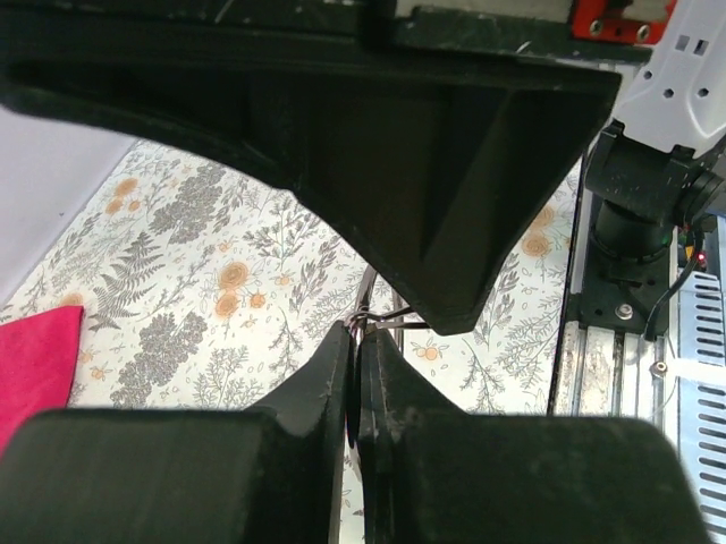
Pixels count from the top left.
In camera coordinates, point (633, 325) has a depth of 38.5 cm.
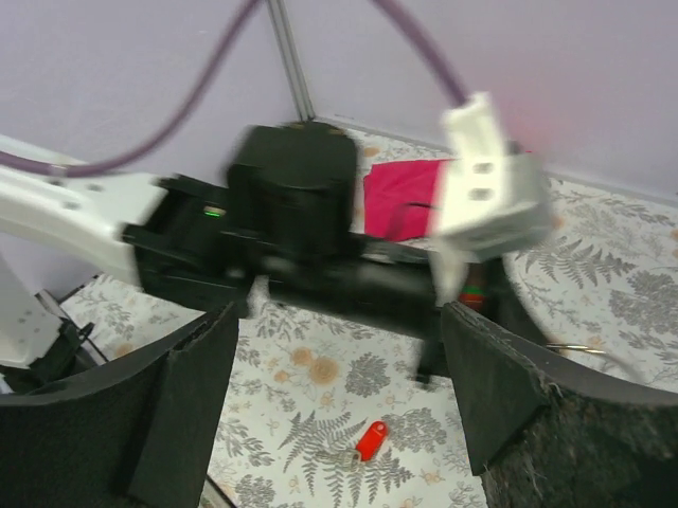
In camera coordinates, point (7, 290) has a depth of 41.4 cm.
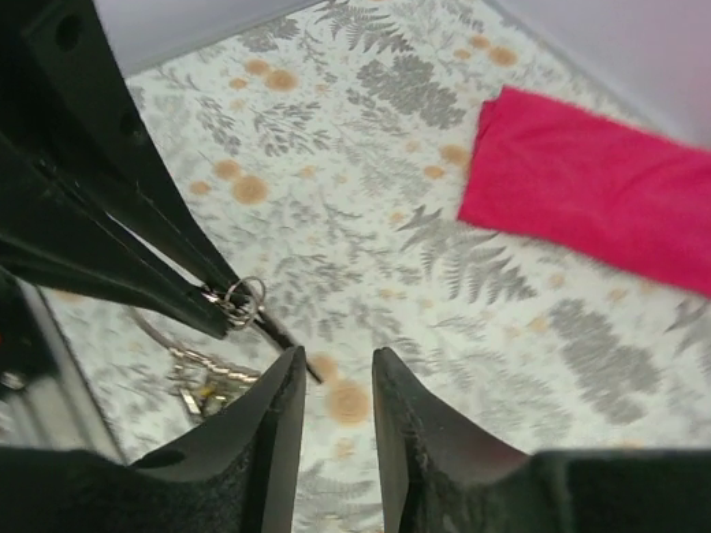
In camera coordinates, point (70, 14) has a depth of 12.0 cm.
